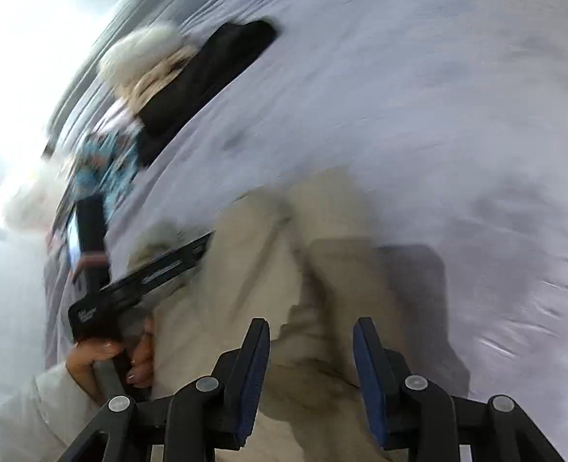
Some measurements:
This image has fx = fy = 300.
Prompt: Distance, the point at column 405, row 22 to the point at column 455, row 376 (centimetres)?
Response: 49.5 centimetres or so.

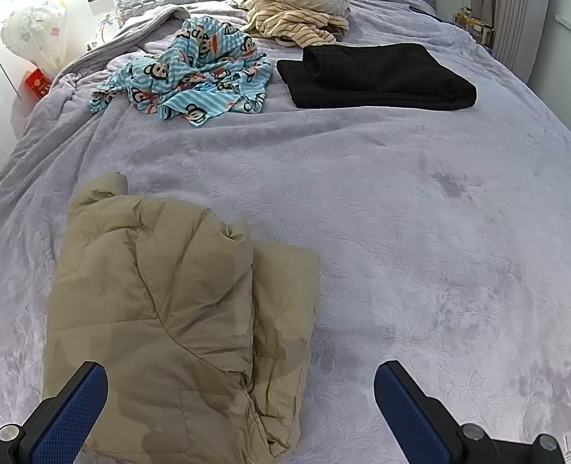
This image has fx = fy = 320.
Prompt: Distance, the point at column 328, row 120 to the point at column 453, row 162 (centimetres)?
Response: 25.7 centimetres or so.

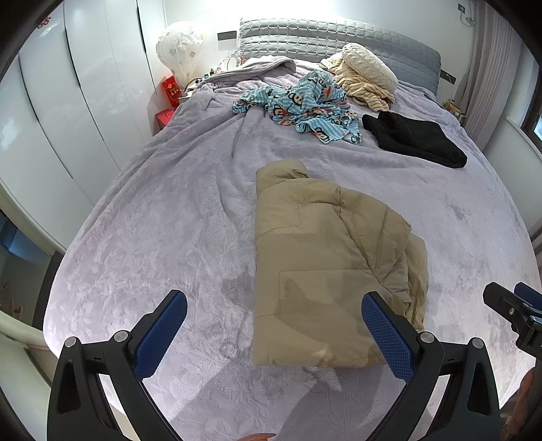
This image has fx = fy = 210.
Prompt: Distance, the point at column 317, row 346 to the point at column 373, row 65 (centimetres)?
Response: 118.3 centimetres or so.

